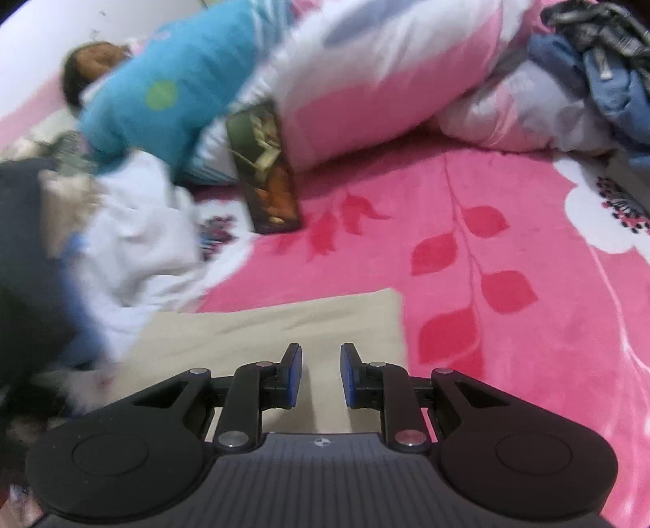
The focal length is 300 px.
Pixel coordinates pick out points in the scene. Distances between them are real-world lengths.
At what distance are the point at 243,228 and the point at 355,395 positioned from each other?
0.34m

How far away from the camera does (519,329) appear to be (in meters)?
0.18

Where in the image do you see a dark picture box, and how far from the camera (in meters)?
(268,178), 0.337 meters

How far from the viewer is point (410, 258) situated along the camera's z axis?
0.864 ft

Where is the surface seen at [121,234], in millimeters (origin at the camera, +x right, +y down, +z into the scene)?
(-236, -47, 295)

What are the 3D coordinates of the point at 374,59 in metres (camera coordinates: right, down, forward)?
(0.056, -0.231, 0.259)

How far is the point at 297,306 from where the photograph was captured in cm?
21.0

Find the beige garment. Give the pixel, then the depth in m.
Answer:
[276, 325], 0.205 m

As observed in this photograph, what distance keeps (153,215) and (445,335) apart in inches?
13.04

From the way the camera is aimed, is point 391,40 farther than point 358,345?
Yes

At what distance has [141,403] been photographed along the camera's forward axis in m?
0.06

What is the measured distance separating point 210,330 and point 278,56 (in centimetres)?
28.5

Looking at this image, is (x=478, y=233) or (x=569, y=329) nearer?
(x=569, y=329)

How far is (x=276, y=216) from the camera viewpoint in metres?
0.36

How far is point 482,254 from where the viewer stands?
23.9 centimetres

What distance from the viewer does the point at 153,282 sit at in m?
0.31

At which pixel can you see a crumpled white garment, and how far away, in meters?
(138, 243), 0.301 meters

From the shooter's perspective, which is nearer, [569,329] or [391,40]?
[569,329]

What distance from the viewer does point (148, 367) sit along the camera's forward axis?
18.2 cm

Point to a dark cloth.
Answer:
(24, 264)

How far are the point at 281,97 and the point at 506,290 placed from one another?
0.957 feet
